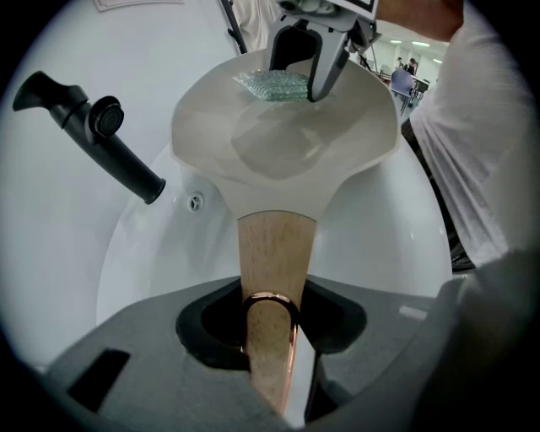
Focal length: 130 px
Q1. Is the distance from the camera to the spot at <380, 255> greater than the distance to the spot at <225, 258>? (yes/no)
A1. No

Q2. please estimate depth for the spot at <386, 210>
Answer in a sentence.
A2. Its depth is about 126 millimetres.

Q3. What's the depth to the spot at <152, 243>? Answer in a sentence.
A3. It's roughly 124 millimetres from the lens.

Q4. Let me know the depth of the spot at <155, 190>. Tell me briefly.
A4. About 139 millimetres.

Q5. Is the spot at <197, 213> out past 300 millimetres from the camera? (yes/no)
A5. No

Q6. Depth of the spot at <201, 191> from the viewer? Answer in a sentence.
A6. The depth is 164 millimetres.

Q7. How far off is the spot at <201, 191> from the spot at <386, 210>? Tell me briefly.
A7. Estimated: 246 millimetres.

